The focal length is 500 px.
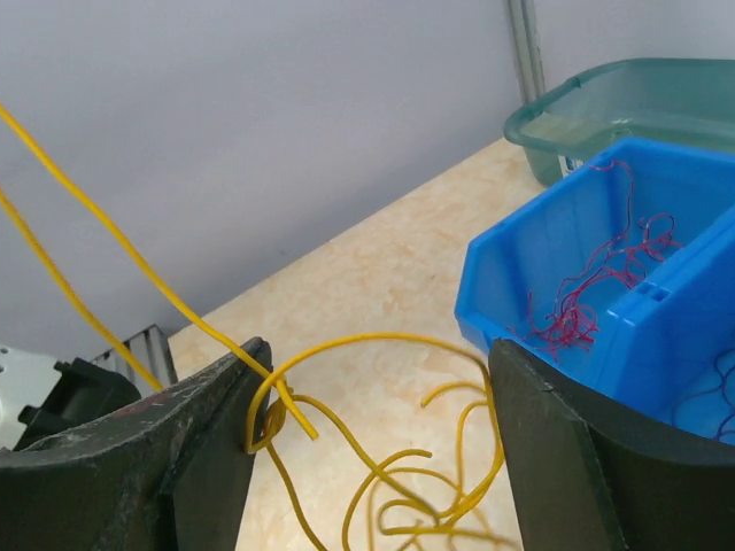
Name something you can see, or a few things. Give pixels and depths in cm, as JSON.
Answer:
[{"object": "bench", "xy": [392, 264], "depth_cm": 64.4}]

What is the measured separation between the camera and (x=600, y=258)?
49.4cm

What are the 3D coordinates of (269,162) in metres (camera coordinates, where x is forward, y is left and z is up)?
(0.723, 0.140, 0.162)

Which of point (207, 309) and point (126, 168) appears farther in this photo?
point (207, 309)

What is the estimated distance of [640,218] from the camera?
1.566 ft

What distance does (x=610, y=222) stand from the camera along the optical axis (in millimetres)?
486

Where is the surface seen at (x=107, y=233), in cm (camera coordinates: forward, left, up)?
(66.7, 33.9, 5.5)

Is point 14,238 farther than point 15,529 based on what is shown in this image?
Yes

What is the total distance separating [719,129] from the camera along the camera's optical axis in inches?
23.80

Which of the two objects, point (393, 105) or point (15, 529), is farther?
point (393, 105)

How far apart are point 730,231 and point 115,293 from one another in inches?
27.78

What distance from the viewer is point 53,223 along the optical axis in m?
0.635

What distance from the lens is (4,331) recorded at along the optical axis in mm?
658

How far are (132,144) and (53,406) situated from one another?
0.370 metres

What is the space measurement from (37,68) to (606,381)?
657 mm

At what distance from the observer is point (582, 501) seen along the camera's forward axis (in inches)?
3.18

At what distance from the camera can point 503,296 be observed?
450mm

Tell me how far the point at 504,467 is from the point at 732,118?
537 mm
